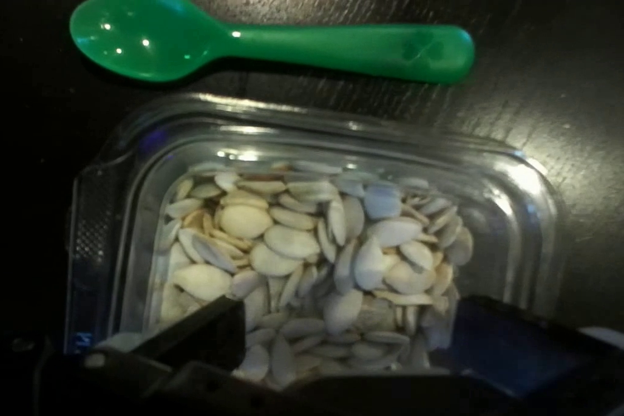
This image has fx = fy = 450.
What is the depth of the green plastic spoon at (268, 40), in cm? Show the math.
True size: about 16.1 cm
Endpoints: (73, 40), (473, 42)
Size in pixels = sqrt((473 - 73)^2 + (42 - 40)^2) = 400 px
Depth = focal length * true size / size in pixels = 450 * 16.1 / 400 = 18.1 cm
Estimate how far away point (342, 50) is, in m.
0.179
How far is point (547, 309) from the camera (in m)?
0.211
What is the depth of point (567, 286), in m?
0.211
